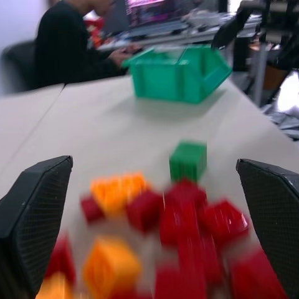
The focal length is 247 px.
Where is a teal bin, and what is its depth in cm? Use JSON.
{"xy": [180, 73], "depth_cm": 42.0}
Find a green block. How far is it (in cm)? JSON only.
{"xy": [187, 161], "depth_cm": 24.4}
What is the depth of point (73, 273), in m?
0.18
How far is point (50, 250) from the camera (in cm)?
7.7
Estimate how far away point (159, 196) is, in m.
0.21
